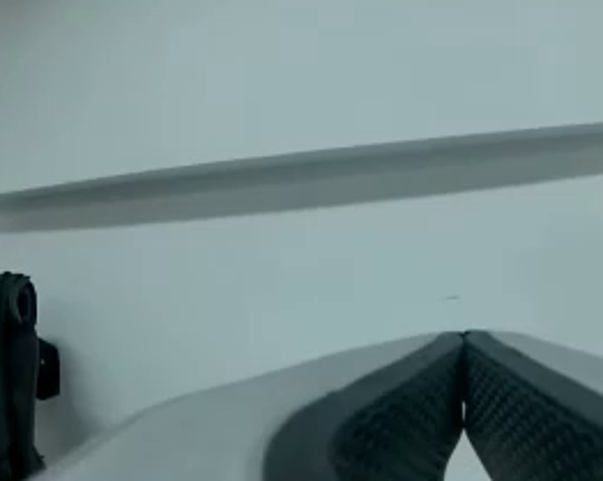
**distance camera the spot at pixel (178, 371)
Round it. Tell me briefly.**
Relative to the camera, the spot at pixel (178, 371) sits at a depth of 136 centimetres.

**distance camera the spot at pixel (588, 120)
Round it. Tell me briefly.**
Relative to the camera, the spot at pixel (588, 120) sits at a depth of 74 centimetres.

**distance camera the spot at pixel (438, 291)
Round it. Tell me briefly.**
Relative to the camera, the spot at pixel (438, 291) sits at a depth of 105 centimetres.

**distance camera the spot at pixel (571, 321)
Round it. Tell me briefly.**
Relative to the camera, the spot at pixel (571, 321) sits at a depth of 89 centimetres.

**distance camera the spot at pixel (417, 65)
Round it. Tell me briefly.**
Relative to the camera, the spot at pixel (417, 65) sits at a depth of 92 centimetres.

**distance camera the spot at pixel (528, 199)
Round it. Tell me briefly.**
Relative to the camera, the spot at pixel (528, 199) sits at a depth of 94 centimetres.

